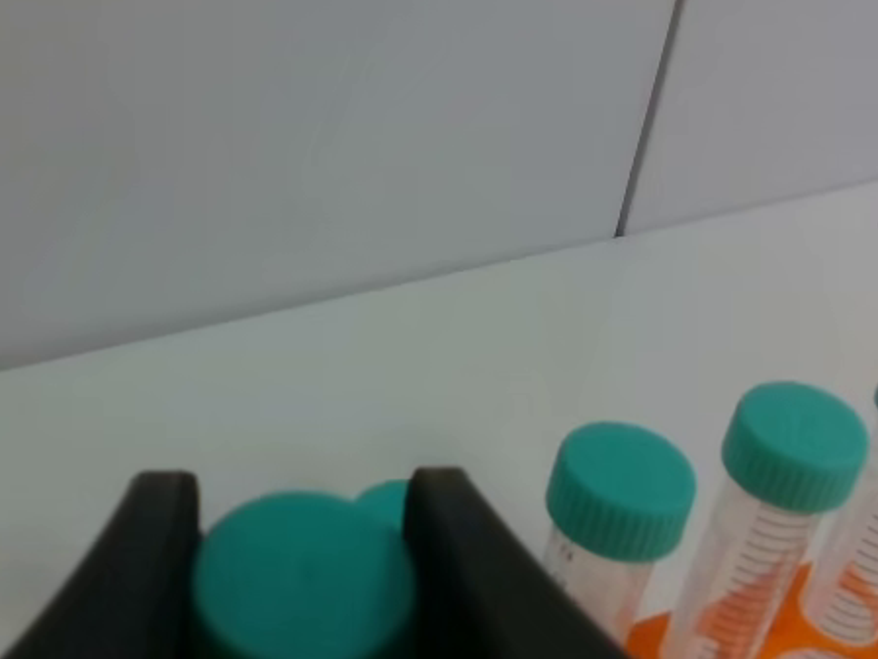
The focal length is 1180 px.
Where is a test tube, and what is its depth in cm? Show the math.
Location: (302, 607)
Opposite edges: (194, 610), (413, 610)
Size in the image = 413 − 194 = 219 px
True size ≈ 1.9 cm
Distance from the camera = focal length × true size ÷ size in the image = 1180 × 1.9 ÷ 219 = 10.2 cm
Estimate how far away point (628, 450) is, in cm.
18.8
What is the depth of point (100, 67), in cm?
34.2
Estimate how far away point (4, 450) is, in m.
0.346
